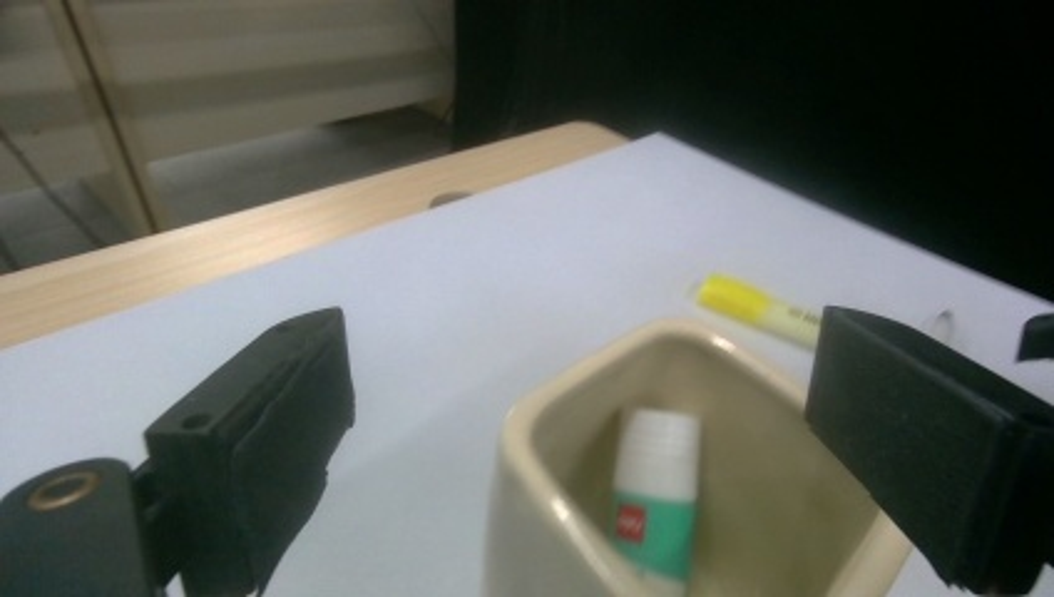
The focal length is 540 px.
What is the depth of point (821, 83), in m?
0.729
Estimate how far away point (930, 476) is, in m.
0.070
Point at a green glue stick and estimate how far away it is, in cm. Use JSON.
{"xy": [657, 466], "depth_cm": 15.9}
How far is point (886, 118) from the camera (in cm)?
67.5
